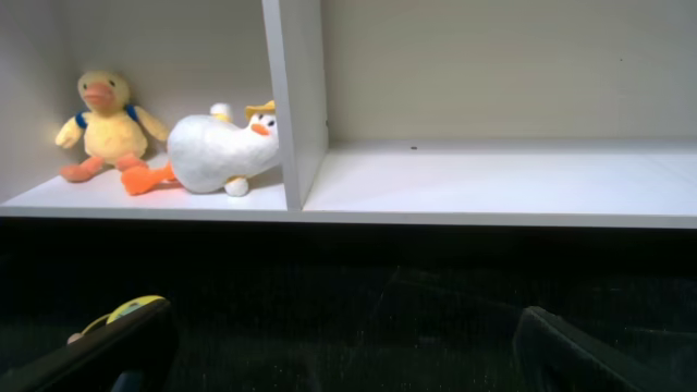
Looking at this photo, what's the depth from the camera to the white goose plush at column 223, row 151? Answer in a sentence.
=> The scene depth at the white goose plush at column 223, row 151 is 327 mm.
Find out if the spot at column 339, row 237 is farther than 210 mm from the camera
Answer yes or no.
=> yes
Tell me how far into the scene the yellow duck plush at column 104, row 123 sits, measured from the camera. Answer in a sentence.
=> The camera is separated from the yellow duck plush at column 104, row 123 by 395 mm.
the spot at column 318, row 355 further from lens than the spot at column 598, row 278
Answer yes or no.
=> no
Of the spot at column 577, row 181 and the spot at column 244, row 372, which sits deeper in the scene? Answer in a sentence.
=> In this photo, of the spot at column 577, row 181 and the spot at column 244, row 372, the more distant one is the spot at column 577, row 181.
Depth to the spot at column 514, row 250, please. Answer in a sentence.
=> The distance between the camera and the spot at column 514, row 250 comes out to 394 mm.
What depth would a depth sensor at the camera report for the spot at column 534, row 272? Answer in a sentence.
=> In this image, the depth of the spot at column 534, row 272 is roughly 363 mm.
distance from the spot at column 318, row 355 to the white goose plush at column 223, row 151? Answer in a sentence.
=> The spot at column 318, row 355 and the white goose plush at column 223, row 151 are 198 mm apart.
